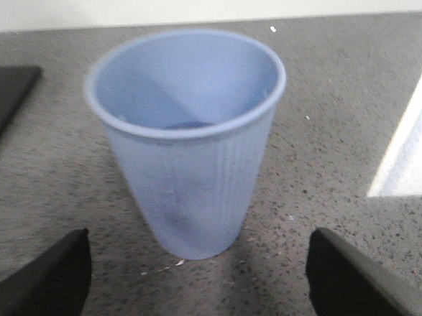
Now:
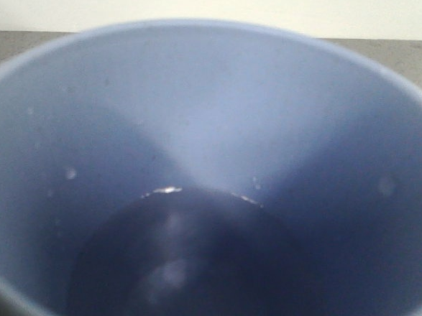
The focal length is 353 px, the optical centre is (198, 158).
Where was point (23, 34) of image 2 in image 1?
[96, 29]
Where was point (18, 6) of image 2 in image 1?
[91, 8]
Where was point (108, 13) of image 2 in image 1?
[158, 7]
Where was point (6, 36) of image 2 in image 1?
[84, 31]
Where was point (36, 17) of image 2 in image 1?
[104, 15]
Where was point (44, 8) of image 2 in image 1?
[110, 7]
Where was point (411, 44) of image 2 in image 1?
out of view
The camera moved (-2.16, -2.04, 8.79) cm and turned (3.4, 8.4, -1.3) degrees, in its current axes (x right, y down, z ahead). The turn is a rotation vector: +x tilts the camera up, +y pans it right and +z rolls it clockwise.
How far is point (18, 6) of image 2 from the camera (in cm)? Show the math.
Same point in image 1: (91, 8)
Lens distortion: small
Corrected for the turn = (91, 8) rotated by (-3.4, -8.4, 1.3) degrees = (38, 22)
Parallax in x = 38 - 18 = 20 px
Pixels from centre = 38 - 198 = -160 px
Depth = (focal length × move right - pixels from centre × move ahead) / parallax = (353 × (-2.16) - (-160) × 8.79) / 20 = (-762.48 - (-1406.4)) / 20 = 643.92 / 20 = 32.2 cm
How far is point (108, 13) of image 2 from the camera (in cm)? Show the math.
Same point in image 1: (158, 7)
Lens distortion: small
Corrected for the turn = (158, 7) rotated by (-3.4, -8.4, 1.3) degrees = (109, 26)
Parallax in y = 26 - 13 = 13 px
Pixels from centre = 26 - 158 = -132 px
Depth = (focal length × move down - pixels from centre × move ahead) / parallax = (353 × (-2.04) - (-132) × 8.79) / 13 = (-720.12 - (-1160.28)) / 13 = 440.16 / 13 = 33.9 cm
